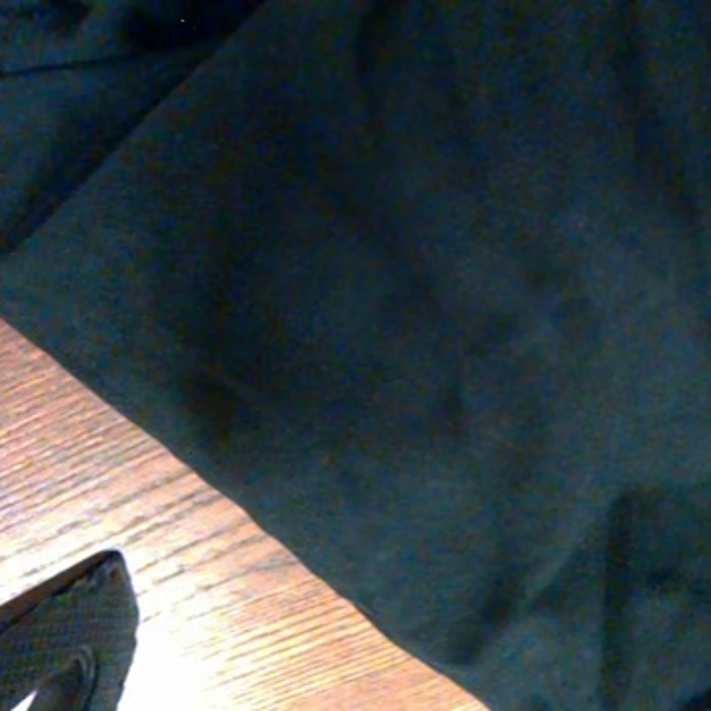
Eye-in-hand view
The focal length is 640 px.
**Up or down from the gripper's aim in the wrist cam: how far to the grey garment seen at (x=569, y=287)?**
Up: 2.2cm.

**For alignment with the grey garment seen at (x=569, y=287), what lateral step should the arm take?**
Right: 2.8cm.

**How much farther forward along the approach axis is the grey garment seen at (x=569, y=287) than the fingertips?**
About 6.8cm.

